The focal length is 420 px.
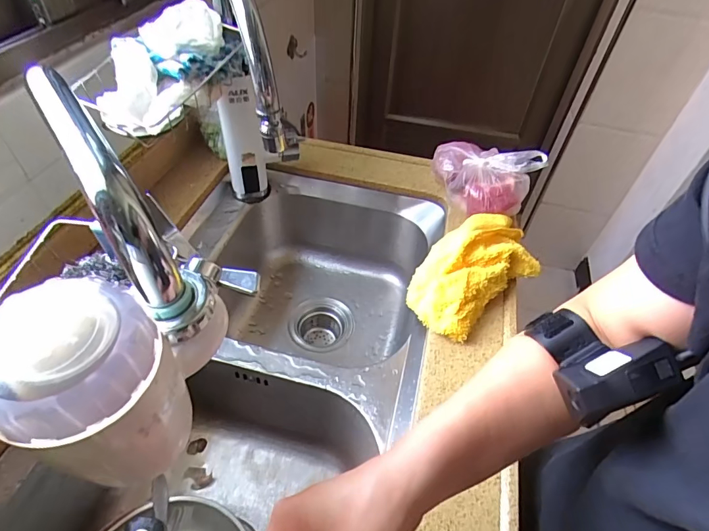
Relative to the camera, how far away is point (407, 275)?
2.434ft

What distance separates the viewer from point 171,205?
61.3 centimetres

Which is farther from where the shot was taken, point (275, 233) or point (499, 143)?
point (499, 143)

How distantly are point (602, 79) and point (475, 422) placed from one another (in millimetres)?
1245

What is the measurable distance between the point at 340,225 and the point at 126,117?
39.0 cm

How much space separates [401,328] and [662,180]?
3.112 ft

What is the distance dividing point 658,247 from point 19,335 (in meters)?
0.320

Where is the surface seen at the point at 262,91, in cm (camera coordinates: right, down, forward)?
(-8.6, -16.3, 39.3)

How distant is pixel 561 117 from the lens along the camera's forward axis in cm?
137.3

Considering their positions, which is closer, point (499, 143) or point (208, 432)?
point (208, 432)

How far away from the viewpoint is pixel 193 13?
40.8 cm

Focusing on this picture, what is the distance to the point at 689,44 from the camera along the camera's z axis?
1099mm

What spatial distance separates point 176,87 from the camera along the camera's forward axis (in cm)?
42.5

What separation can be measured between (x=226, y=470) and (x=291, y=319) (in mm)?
250

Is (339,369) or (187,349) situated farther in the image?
(339,369)

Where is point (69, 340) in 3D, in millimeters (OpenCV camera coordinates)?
(-100, 27, 149)

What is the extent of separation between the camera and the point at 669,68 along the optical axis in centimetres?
114.5

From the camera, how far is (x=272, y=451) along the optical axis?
1.891 ft

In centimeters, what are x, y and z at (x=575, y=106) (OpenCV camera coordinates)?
(66.6, -48.1, 127.2)

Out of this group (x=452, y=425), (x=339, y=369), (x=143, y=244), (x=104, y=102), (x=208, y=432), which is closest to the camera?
(x=143, y=244)

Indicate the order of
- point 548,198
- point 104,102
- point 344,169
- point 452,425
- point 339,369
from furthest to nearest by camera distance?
point 548,198, point 344,169, point 339,369, point 104,102, point 452,425

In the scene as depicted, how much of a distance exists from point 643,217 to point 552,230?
0.343 metres

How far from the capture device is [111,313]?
0.156m
